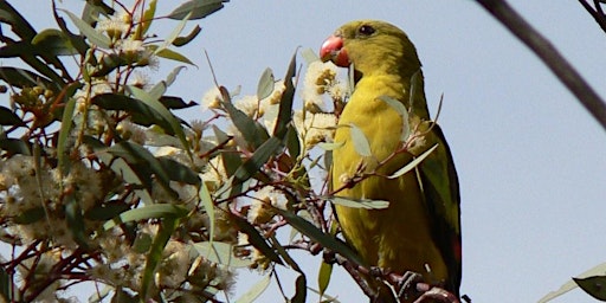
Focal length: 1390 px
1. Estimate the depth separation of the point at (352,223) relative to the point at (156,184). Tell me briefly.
It's 12.1 inches farther away.
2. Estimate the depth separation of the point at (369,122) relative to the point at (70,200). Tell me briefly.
It's 13.7 inches farther away.
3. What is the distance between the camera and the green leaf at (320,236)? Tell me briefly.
Its depth is about 30.6 inches.
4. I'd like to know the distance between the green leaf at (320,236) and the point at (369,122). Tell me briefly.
Approximately 11.2 inches.
